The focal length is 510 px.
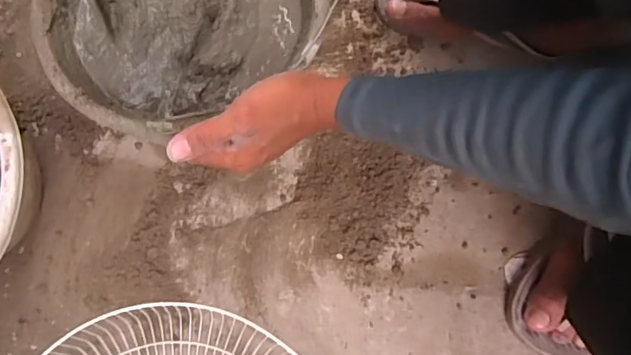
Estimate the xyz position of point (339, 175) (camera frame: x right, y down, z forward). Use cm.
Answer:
(2.2, -0.3, 54.5)

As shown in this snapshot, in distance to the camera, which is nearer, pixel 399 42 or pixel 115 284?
pixel 115 284

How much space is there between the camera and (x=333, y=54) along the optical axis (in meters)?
0.594

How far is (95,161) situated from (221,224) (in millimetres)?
157

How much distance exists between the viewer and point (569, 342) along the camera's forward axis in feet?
1.775

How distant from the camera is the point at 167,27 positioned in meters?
0.469

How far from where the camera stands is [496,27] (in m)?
0.504

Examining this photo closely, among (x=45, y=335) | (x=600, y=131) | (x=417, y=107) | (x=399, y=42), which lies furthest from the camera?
(x=399, y=42)

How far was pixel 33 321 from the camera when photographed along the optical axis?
508 millimetres

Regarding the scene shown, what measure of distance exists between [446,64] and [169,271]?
386 mm

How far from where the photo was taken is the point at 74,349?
495 millimetres

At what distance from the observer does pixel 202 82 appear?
1.521 feet

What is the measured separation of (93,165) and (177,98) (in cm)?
15.8

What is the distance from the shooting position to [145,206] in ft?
1.782

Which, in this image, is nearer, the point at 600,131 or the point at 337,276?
the point at 600,131

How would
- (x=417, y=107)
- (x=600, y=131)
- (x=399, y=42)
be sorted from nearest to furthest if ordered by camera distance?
(x=600, y=131) → (x=417, y=107) → (x=399, y=42)

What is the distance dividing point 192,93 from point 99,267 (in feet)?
0.733

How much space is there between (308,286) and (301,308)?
2.4 centimetres

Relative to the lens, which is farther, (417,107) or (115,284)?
(115,284)

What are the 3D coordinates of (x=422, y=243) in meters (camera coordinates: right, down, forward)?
(0.110, 0.068, 0.569)

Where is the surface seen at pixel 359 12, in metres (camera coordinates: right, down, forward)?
(0.049, -0.195, 0.604)

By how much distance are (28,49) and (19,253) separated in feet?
0.781

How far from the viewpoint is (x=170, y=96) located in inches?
18.49
